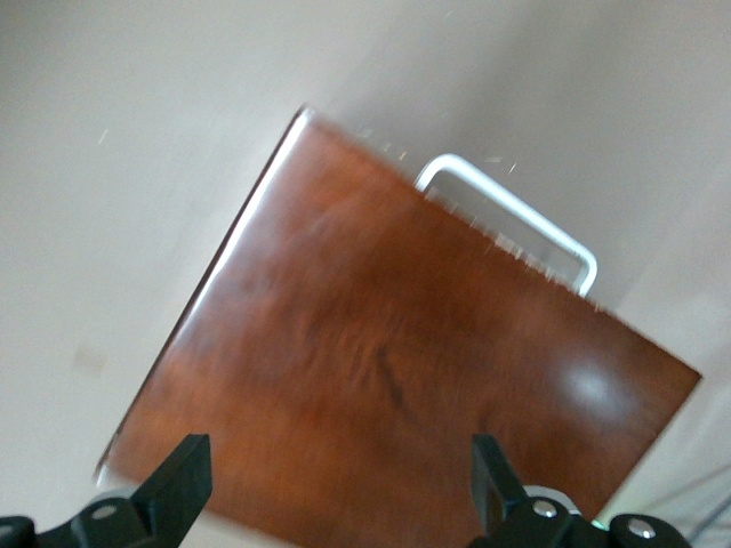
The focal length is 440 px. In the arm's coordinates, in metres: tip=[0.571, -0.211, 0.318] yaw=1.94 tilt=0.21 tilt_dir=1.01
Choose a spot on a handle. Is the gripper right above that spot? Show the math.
Handle: at (517, 208)
Spot straight below the gripper: (328, 333)
Gap right in the image ≈ 0.220 m
Gap up in the image ≈ 0.050 m
Image right, in the arm's axes = (cos(yaw), sin(yaw)) = (cos(1.94), sin(1.94)) = (-0.361, 0.933)
Image up, in the arm's axes = (-sin(yaw), cos(yaw)) = (-0.933, -0.361)
Move = gap right · image right + gap up · image up = 0.220 · (-0.361, 0.933) + 0.050 · (-0.933, -0.361) = (-0.126, 0.187) m
New position = tip + move = (0.571, -0.211) + (-0.126, 0.187) = (0.445, -0.024) m
Distance to move = √((-0.126)² + 0.187²) = 0.225 m
Lined up (within 0.02 m)? 0.225 ≥ 0.02, so no
